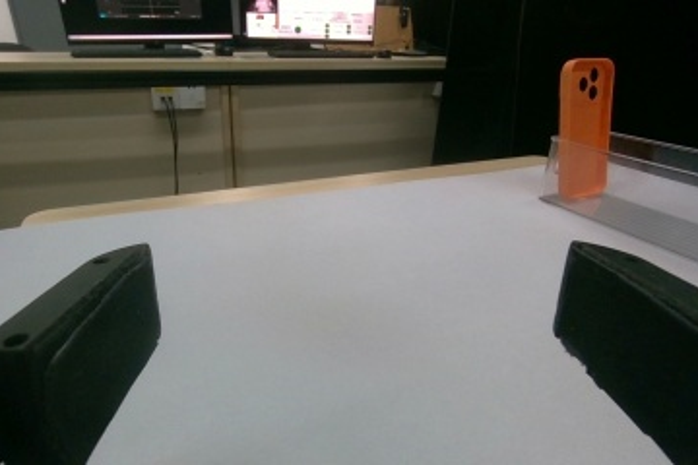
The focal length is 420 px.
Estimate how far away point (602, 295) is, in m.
0.079
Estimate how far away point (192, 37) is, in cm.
166.3
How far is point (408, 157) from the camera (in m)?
1.924
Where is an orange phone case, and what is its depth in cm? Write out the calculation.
Pixel: (586, 78)
Edges: (582, 197), (588, 59)
Span in the image = √((588 − 582)² + (197 − 59)²) = 138 px
Actual span ≈ 15.2 cm
Depth = focal length × actual span ÷ span in the image = 420 × 15.2 ÷ 138 = 46.3 cm
